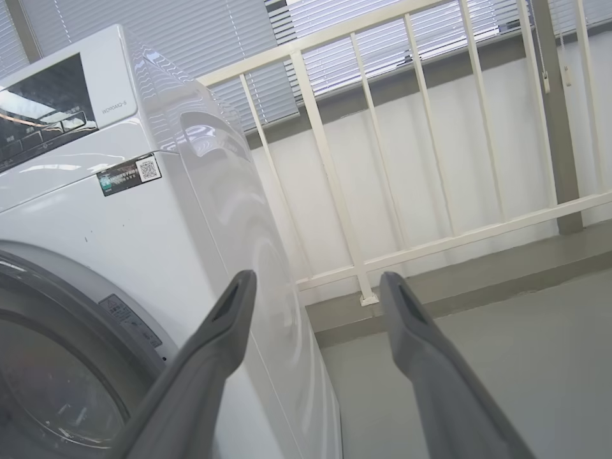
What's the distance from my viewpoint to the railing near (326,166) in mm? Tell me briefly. Approximately 1034 millimeters.
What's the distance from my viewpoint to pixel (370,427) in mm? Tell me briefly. Approximately 754 millimeters.
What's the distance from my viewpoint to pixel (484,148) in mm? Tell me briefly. Approximately 1088 millimeters.
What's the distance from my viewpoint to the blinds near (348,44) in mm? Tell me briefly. Approximately 955 millimeters.
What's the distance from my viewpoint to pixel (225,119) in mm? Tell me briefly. Approximately 564 millimeters.
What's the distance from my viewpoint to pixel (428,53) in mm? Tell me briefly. Approximately 964 millimeters.
